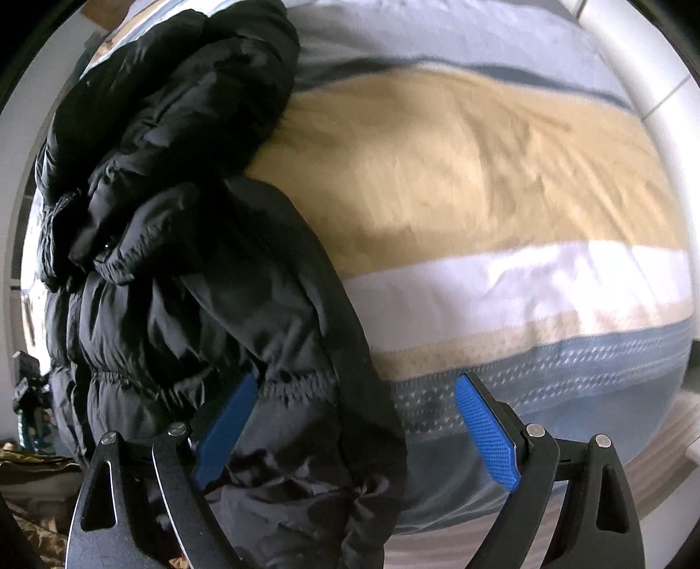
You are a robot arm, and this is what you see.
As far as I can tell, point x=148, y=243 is 114 mm from the camera.
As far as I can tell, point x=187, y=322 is 154 mm from the camera.
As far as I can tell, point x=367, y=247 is 177 mm from the camera.
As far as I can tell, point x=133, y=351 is 143 mm from the camera.
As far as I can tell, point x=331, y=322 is 144 mm from the camera.
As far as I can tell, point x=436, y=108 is 164 mm from the camera.
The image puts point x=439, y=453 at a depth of 174 mm.
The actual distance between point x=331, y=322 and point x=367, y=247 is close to 61 mm.
